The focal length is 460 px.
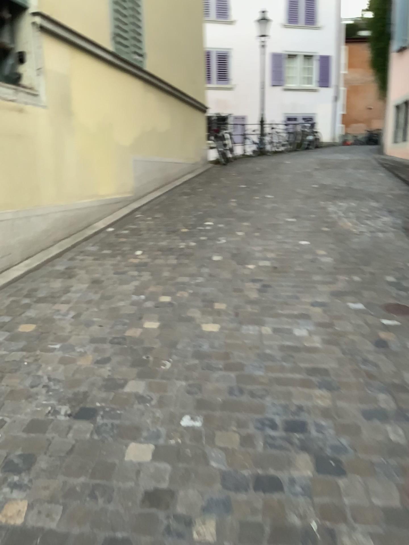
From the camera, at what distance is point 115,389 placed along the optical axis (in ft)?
6.92

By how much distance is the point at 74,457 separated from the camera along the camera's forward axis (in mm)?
1703

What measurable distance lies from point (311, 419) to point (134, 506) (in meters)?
0.81

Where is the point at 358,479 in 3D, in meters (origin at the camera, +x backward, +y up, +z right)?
(-1.60, -0.75, 0.54)

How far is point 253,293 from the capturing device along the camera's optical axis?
3188 millimetres

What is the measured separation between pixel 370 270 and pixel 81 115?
131 inches

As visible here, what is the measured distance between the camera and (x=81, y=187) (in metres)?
4.84

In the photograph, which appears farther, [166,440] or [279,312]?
[279,312]

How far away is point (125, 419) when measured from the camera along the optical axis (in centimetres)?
191

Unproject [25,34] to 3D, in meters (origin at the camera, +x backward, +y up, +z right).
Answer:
(-3.93, 2.00, -1.53)

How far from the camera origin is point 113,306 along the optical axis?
300 centimetres

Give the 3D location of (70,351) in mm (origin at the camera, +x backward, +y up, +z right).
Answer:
(-2449, -456, -717)

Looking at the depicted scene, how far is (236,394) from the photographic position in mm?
2078

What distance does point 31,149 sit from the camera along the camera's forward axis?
3928 millimetres

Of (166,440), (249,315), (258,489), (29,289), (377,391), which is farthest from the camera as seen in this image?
(29,289)

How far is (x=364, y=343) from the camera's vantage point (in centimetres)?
250

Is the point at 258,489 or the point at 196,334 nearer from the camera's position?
the point at 258,489

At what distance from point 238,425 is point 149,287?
64.4 inches

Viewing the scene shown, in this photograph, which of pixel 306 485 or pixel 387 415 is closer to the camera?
pixel 306 485

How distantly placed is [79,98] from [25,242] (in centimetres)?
187

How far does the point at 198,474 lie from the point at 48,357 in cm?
113

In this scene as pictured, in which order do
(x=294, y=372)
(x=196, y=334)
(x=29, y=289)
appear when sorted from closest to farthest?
(x=294, y=372) < (x=196, y=334) < (x=29, y=289)

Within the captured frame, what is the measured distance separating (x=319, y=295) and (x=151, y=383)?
4.82 feet
